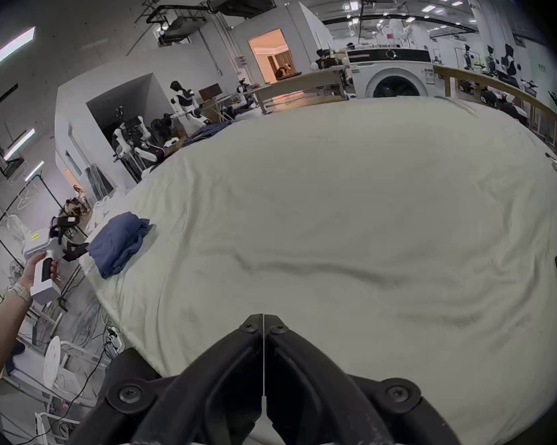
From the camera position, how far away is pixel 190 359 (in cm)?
15.7

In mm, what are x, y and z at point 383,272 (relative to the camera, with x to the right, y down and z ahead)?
(106, 49, 171)

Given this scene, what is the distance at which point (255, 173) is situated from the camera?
1.329ft

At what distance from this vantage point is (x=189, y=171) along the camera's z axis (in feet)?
1.946

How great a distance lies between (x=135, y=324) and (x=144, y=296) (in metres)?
0.051

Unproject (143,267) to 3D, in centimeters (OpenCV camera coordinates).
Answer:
(-25.1, 8.3, 29.3)

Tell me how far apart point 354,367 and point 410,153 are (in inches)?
14.41

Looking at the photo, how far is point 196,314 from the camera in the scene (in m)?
0.197

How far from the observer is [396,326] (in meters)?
0.132

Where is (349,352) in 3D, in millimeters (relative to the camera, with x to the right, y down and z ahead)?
(62, 107, 130)

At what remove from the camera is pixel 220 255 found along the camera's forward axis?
10.11 inches

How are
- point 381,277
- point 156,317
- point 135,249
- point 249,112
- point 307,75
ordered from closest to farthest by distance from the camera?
point 381,277 → point 156,317 → point 135,249 → point 307,75 → point 249,112

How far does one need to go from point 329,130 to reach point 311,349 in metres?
0.539

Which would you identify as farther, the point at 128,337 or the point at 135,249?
the point at 135,249

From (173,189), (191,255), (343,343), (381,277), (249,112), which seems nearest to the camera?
(343,343)

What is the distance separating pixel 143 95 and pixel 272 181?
5526 mm

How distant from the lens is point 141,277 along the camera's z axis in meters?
0.277

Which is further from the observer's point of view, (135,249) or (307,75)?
(307,75)

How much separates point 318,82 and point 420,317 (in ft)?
5.132

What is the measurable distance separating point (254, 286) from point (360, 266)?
116 mm

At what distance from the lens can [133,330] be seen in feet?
0.647

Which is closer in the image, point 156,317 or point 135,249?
point 156,317

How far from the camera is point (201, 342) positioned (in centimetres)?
16.8
